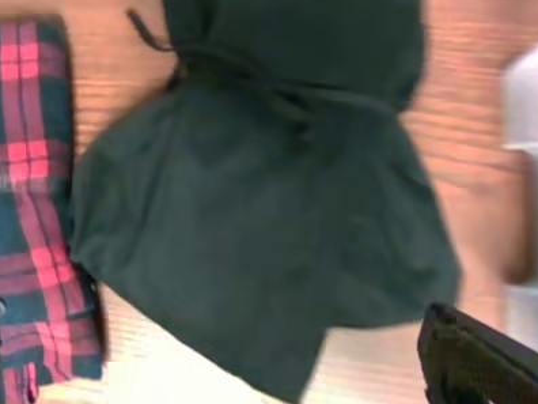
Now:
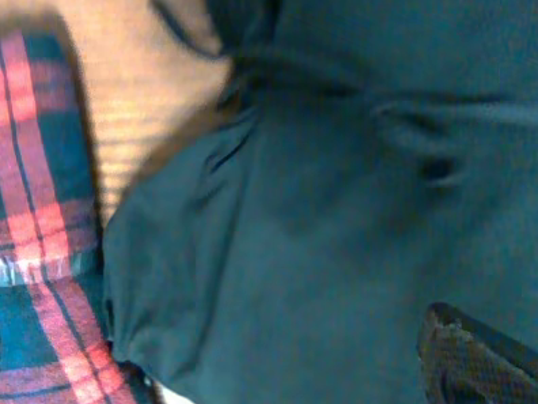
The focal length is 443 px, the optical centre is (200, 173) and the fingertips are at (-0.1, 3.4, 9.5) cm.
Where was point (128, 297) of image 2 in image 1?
[86, 211]
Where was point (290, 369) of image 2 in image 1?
[194, 266]
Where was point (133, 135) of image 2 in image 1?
[104, 106]
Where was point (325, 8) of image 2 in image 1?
[239, 23]
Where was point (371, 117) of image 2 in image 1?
[262, 94]
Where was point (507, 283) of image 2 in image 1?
[343, 210]
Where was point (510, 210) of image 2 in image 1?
[347, 161]
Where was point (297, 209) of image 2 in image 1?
[208, 152]
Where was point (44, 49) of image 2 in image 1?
[49, 35]
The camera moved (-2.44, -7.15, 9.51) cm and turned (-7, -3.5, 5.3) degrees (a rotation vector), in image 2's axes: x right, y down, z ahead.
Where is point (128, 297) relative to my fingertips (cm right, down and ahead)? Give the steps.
In image 1: (86, 211)
Lens distortion: small
Without the rotation = (86, 211) rotated by (7, 3.5, -5.3) degrees = (116, 166)
Parallax in y = 166 - 297 = -131 px
Pixels from centre = 166 - 173 = -7 px
Depth = (focal length × move down - pixels from centre × move ahead) / parallax = (443 × (-7.15) - (-7) × 9.51) / (-131) = (-3167.45 - (-66.57)) / (-131) = -3100.88 / (-131) = 23.7 cm
Right of the camera = (x - centre x) × depth / focal length = (128 - 200) × 23.7 / 443 = -3.9 cm
Down from the camera = (y - centre y) × depth / focal length = (297 - 173) × 23.7 / 443 = 6.6 cm
Offset = (right, down, depth) - fingertips = (-3.9, 6.6, 23.7) - (-0.1, 3.4, 9.5) = (-3.8, 3.2, 14.2) cm
Between the fingers? no
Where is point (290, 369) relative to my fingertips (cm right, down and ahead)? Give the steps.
In image 1: (194, 266)
Lens distortion: small
Without the rotation = (194, 266) rotated by (7, 3.5, -5.3) degrees = (227, 210)
Parallax in y = 210 - 369 = -159 px
Pixels from centre = 210 - 173 = 37 px
Depth = (focal length × move down - pixels from centre × move ahead) / parallax = (443 × (-7.15) - 37 × 9.51) / (-159) = (-3167.45 - 351.87) / (-159) = -3519.32 / (-159) = 22.1 cm
Right of the camera = (x - centre x) × depth / focal length = (290 - 200) × 22.1 / 443 = 4.5 cm
Down from the camera = (y - centre y) × depth / focal length = (369 - 173) × 22.1 / 443 = 9.8 cm
Offset = (right, down, depth) - fingertips = (4.5, 9.8, 22.1) - (-0.1, 3.4, 9.5) = (4.6, 6.4, 12.6) cm
Between the fingers? no
